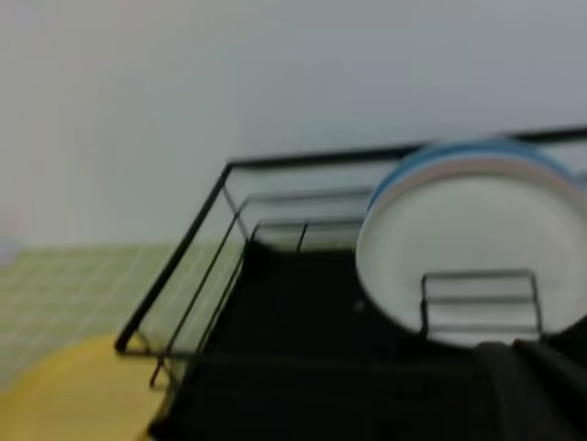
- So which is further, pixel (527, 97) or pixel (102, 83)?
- Pixel (102, 83)
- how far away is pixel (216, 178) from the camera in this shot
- 62.7 cm
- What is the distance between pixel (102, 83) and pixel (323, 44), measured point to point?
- 23.7 cm
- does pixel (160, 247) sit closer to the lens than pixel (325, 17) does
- Nope
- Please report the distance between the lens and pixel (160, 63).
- 55.0 cm
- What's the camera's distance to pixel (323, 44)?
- 49.9 cm
